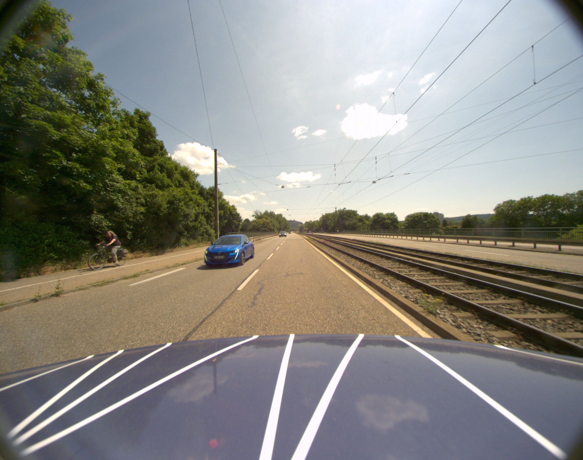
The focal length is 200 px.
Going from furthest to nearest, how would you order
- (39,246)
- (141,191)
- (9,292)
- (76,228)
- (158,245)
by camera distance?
(158,245), (141,191), (76,228), (39,246), (9,292)

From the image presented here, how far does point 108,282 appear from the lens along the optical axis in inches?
283

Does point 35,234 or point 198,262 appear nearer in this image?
point 35,234

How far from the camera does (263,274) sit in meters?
7.89

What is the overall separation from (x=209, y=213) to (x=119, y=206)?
13611 millimetres

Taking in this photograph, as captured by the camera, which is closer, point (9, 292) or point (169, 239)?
point (9, 292)

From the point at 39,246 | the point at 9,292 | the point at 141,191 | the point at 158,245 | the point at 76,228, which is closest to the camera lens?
the point at 9,292

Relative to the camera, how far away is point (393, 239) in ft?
97.6

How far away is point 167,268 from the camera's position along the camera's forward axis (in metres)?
9.55

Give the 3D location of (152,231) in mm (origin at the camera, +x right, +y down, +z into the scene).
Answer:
(-10289, -72, 14999)

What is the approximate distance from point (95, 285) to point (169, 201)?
8885mm

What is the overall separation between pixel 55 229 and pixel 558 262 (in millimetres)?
23433

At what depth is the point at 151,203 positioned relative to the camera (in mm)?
13376

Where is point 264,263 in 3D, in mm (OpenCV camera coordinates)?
(-1465, 1629, 10805)

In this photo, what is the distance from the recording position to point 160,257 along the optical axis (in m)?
13.5

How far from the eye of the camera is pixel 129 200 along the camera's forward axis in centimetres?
1239

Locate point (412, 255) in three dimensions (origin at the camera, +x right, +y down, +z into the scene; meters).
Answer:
(7.16, 1.37, 12.20)

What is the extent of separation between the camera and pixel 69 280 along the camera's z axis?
24.5 feet

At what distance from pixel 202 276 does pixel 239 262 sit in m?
1.64

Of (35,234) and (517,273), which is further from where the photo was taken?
(35,234)

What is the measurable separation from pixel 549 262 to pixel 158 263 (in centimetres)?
2009

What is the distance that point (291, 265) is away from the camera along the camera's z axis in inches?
383

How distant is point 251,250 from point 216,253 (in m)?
2.76
